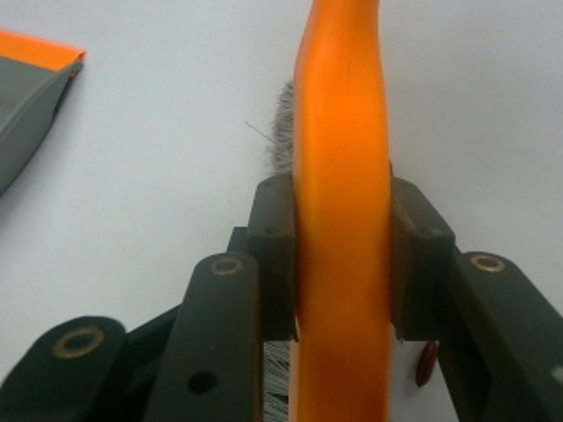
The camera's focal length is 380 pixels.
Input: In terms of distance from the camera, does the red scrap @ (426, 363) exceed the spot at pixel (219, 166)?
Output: No.
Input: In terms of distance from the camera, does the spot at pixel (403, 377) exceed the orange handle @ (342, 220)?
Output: Yes.
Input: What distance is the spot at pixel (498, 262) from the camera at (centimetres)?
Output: 7.1 centimetres.
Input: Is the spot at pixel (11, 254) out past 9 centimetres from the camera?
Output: Yes.
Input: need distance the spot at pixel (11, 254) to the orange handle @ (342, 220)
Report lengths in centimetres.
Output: 19.4 centimetres.
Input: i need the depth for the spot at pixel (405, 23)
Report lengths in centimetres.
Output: 14.8 centimetres.
